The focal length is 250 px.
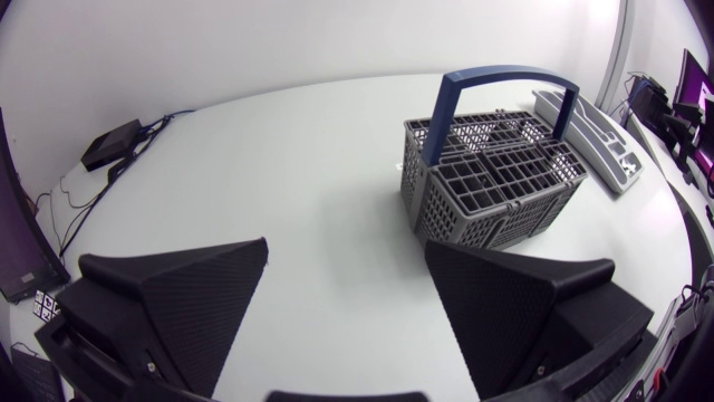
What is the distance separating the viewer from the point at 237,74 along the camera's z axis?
60.1 centimetres

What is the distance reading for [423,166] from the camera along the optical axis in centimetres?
24.1

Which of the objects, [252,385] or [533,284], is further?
[252,385]

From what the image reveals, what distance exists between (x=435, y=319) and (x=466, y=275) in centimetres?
21.0

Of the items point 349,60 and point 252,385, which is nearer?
point 252,385

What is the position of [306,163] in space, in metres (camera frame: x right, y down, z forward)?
(-0.069, -0.032, 0.428)

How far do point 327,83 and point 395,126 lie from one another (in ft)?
0.92

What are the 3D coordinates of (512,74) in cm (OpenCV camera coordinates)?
(14.1, -9.2, 16.7)

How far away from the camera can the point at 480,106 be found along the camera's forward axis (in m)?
0.54

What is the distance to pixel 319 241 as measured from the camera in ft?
1.05

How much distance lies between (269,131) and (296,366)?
0.44 meters

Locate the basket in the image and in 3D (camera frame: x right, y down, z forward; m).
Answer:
(498, 183), at (0.153, 0.002, 0.224)

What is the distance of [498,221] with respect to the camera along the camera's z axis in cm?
20.7

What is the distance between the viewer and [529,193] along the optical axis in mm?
202

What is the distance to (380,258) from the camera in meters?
0.30

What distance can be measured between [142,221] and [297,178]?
31.3cm

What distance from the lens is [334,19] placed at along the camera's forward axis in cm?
54.7

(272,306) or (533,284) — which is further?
(272,306)
